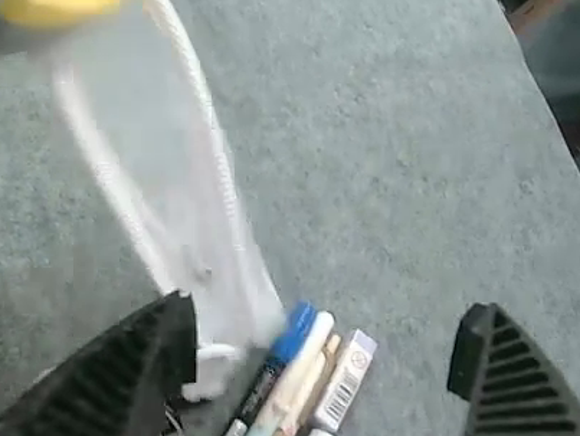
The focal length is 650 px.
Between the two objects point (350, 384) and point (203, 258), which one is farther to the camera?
point (350, 384)

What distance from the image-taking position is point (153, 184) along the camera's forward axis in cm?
20.6

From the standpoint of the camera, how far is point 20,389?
0.30 metres

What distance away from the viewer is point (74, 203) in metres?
0.34

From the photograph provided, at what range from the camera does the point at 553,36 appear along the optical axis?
2.991ft

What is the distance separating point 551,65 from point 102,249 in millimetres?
771

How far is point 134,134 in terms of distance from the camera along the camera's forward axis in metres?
0.20

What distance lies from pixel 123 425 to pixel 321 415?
0.861ft

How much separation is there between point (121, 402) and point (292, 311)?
273mm

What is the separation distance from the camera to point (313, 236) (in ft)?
1.30

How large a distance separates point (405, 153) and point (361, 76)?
6.2 cm

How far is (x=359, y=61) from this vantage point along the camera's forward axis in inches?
18.39

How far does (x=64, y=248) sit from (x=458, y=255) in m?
0.25

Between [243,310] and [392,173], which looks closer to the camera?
[243,310]

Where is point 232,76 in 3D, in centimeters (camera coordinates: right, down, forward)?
(-3.7, -9.0, 41.5)

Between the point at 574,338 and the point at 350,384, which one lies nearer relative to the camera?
the point at 350,384

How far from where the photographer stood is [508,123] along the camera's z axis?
0.51m

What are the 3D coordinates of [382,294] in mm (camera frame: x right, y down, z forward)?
(56, 46, 401)

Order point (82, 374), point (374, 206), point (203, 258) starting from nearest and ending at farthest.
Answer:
point (82, 374) < point (203, 258) < point (374, 206)

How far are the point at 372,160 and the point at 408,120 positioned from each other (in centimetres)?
5.0

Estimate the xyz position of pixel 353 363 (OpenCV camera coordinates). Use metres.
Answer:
(0.034, 0.079, 0.359)

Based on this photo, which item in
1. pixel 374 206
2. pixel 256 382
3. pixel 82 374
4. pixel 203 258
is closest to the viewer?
pixel 82 374

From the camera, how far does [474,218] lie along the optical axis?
456 millimetres
